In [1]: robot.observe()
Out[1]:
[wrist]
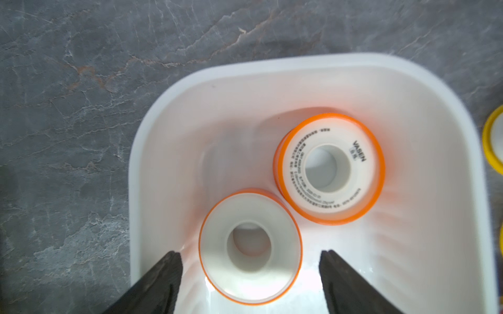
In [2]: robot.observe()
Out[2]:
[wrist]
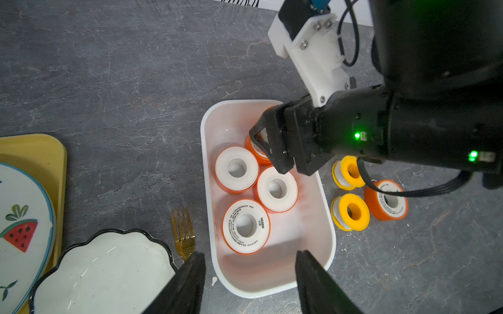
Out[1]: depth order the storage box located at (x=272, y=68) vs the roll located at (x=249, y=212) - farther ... the roll
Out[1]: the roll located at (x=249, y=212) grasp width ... 7 cm
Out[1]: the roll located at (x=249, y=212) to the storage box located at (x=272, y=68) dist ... 8 cm
